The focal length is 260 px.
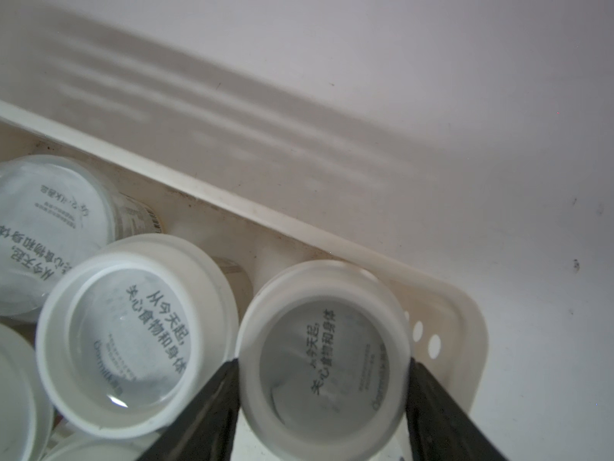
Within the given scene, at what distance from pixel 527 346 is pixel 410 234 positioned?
0.101m

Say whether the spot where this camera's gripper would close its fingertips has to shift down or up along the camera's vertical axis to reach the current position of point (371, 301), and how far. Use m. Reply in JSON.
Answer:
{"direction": "up", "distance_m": 0.027}

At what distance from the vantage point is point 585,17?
166 millimetres

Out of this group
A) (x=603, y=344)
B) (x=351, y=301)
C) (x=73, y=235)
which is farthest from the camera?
(x=603, y=344)

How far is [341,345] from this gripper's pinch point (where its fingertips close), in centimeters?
1.3

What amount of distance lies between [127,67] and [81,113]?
1.71 inches

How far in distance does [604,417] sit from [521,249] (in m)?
0.112

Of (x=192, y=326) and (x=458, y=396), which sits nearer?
(x=192, y=326)

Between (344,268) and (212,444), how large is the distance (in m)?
0.064

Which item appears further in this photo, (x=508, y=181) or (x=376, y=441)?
(x=508, y=181)

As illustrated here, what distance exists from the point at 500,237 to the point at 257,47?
0.204 meters

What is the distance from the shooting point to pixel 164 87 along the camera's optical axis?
18.3 cm

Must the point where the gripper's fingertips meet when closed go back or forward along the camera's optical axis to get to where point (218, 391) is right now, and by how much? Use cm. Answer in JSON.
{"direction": "back", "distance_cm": 1.7}

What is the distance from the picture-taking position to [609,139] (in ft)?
0.532

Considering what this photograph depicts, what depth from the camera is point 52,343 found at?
3.95 inches

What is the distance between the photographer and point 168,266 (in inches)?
3.77

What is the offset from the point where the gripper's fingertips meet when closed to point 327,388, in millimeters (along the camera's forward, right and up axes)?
(3, 3, -6)

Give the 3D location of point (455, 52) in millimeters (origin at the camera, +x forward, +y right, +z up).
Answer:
(171, 102, 113)

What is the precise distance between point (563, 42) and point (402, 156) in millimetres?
132

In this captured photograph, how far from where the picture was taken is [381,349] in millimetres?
91

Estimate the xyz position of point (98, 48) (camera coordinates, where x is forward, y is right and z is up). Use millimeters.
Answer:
(187, -146, 118)

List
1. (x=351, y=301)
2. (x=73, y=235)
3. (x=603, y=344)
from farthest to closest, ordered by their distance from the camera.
(x=603, y=344), (x=73, y=235), (x=351, y=301)

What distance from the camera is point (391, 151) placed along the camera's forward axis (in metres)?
0.171

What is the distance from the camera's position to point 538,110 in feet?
0.545

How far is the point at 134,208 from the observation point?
5.35 inches

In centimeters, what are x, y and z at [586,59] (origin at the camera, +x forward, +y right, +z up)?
(16.5, 18.9, 10.8)
